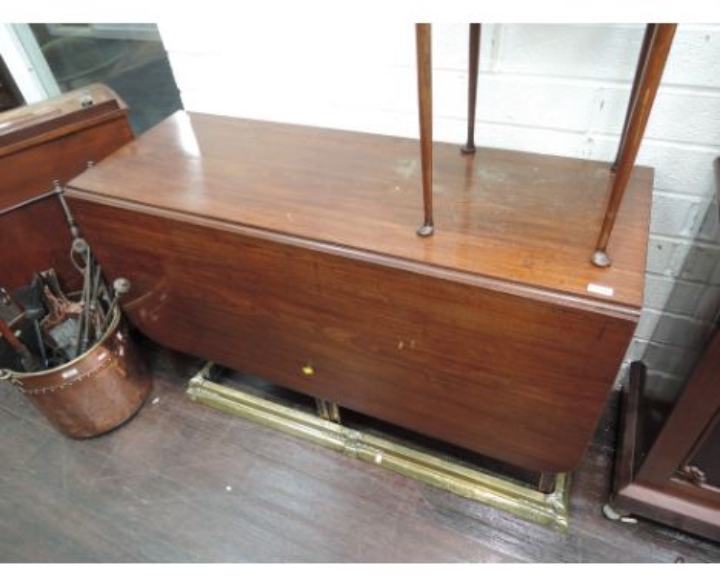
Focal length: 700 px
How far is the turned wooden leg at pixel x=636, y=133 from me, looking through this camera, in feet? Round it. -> 4 feet
